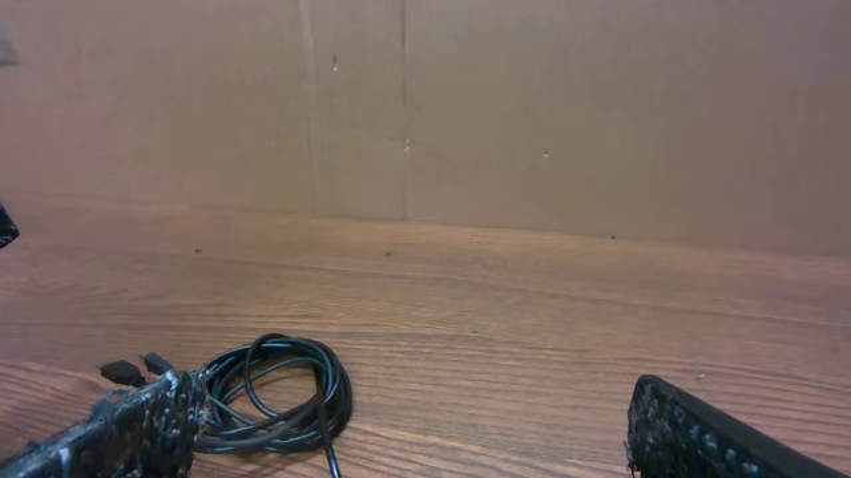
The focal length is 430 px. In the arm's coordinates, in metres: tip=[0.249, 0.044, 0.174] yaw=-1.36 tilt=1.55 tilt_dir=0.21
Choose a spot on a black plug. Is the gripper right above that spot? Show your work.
Black plug: at (120, 372)
Where the gripper would land: below the picture
Offset right in the picture ≈ -0.255 m
Offset up in the picture ≈ 0.203 m
Picture right, in the arm's axes = (cos(yaw), sin(yaw)) = (cos(-1.36), sin(-1.36)) = (0.209, -0.978)
Picture up, in the arm's axes = (-sin(yaw), cos(yaw)) = (0.978, 0.209)
Move = offset right × picture right + offset up × picture up = -0.255 × (0.209, -0.978) + 0.203 × (0.978, 0.209) = (0.145, 0.292) m
Goal = tip + move = (0.249, 0.044) + (0.145, 0.292) = (0.394, 0.336) m
Distance to move = √(0.145² + 0.292²) = 0.326 m
Lined up (within 0.02 m)? 0.326 ≥ 0.02, so no
